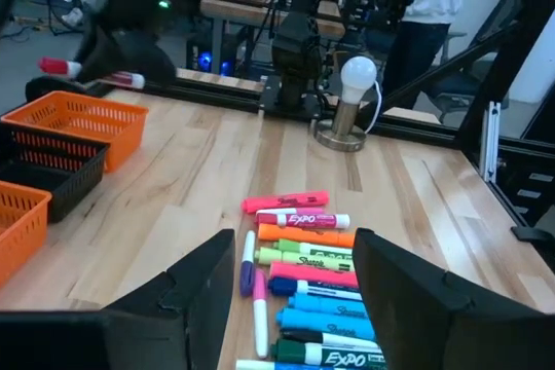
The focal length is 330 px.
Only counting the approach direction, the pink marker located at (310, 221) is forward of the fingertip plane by 27.3 centimetres.
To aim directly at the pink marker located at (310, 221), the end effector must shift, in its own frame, down.
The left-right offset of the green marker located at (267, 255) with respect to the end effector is 1.0 centimetres left.
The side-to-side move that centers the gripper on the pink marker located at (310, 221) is 4.3 centimetres right.
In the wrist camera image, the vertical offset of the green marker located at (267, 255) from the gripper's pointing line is 13.3 centimetres down.
